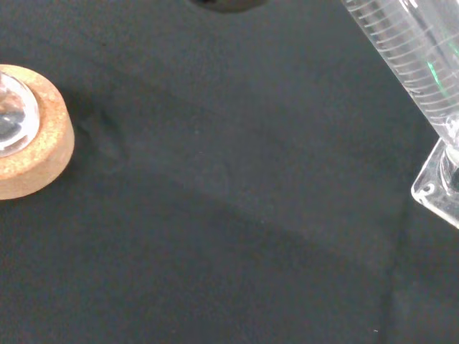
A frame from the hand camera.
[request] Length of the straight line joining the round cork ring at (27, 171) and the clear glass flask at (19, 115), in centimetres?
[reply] 3.2
